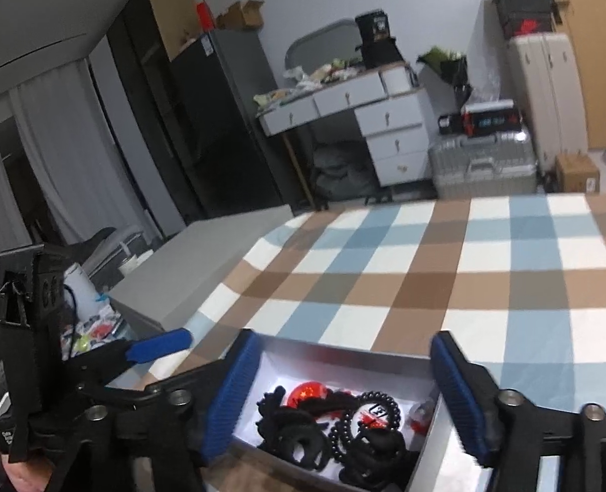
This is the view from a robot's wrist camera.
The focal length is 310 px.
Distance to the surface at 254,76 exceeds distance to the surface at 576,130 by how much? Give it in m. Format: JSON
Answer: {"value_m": 0.99}
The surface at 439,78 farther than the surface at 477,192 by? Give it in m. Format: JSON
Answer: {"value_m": 0.34}
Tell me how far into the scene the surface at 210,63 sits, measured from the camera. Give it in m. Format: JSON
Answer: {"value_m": 1.70}
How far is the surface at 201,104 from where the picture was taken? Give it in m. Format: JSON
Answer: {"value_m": 1.93}
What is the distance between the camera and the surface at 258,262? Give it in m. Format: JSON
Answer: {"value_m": 0.54}
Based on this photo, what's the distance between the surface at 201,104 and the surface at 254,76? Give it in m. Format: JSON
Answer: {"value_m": 0.41}
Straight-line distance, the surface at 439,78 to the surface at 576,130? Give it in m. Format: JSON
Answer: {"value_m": 0.86}
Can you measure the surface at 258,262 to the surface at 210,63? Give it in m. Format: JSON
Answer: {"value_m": 1.76}
